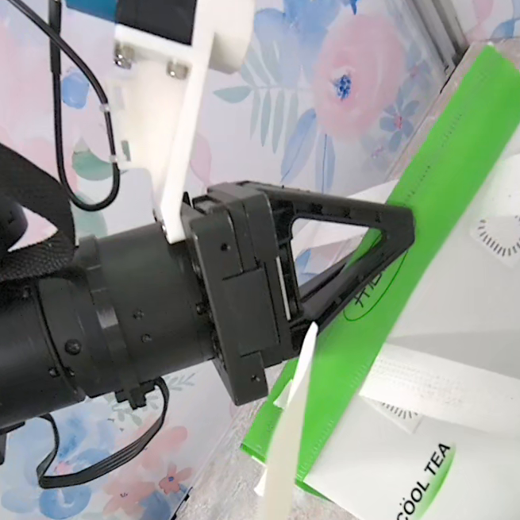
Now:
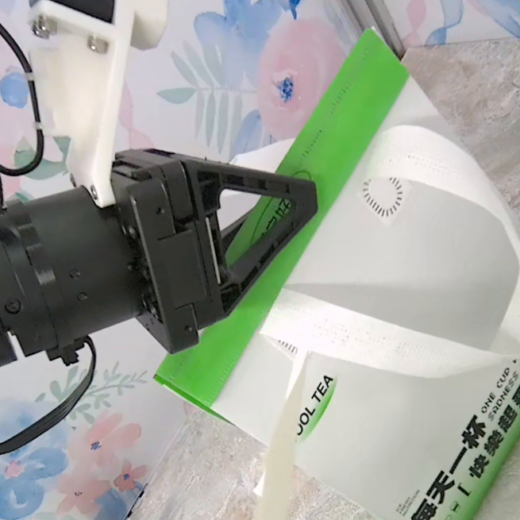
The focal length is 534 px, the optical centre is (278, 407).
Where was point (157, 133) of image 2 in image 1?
[214, 135]
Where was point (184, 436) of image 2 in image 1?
[231, 441]
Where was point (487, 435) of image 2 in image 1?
moved
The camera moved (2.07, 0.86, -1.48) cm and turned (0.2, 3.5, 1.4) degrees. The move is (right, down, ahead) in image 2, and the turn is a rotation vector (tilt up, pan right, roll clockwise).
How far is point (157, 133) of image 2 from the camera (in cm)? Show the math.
In image 1: (214, 135)
Lens distortion: small, but non-square pixels can throw off triangulation
Depth by eye ≈ 59.3 cm
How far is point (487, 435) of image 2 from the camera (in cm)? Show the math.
In image 1: it moved, so can't triangulate
Depth by eye ≈ 38.9 cm
